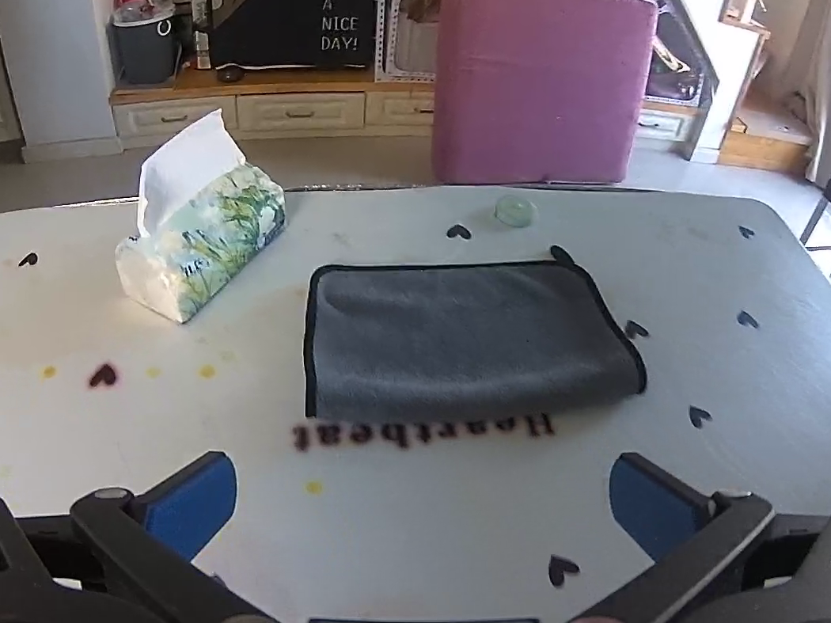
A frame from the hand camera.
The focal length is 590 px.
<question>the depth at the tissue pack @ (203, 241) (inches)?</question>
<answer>20.6 inches</answer>
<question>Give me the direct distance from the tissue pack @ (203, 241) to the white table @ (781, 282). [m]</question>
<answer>0.692 meters</answer>
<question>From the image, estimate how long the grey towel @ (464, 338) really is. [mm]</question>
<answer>299 millimeters</answer>
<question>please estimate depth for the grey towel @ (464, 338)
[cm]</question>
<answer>54.0 centimeters</answer>
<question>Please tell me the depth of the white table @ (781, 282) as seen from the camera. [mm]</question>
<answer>671 millimeters</answer>
